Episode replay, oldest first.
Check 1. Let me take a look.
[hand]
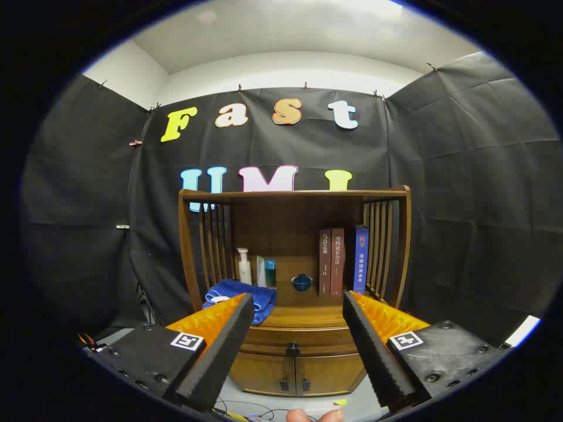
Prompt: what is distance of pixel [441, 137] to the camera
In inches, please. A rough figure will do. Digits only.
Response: 27

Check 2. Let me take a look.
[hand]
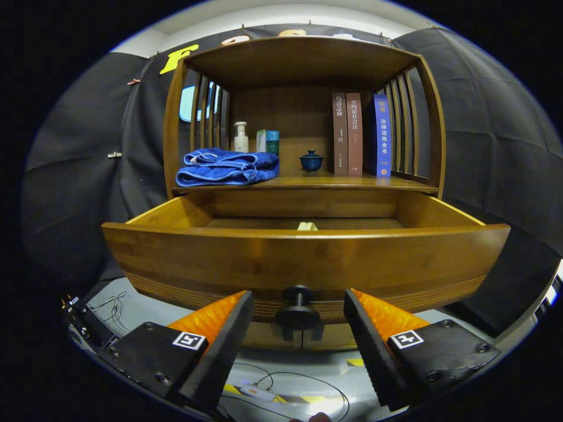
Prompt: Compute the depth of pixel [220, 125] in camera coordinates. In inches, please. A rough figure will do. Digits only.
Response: 21

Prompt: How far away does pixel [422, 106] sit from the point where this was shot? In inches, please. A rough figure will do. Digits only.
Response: 27

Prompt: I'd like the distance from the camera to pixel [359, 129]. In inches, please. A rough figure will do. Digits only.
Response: 17

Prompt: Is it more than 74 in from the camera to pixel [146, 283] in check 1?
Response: no

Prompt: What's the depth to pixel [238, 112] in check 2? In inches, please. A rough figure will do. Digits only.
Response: 24

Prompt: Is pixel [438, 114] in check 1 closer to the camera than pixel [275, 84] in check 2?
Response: no

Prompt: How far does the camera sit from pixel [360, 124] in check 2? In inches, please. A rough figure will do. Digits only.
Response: 17

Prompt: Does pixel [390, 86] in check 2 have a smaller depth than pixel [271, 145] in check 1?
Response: yes

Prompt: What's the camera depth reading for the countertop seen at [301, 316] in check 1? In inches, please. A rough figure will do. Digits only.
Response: 18

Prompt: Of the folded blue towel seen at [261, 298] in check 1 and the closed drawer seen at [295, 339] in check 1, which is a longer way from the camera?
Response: folded blue towel

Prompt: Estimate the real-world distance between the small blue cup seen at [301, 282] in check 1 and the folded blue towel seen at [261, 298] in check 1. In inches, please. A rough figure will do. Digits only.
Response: 8

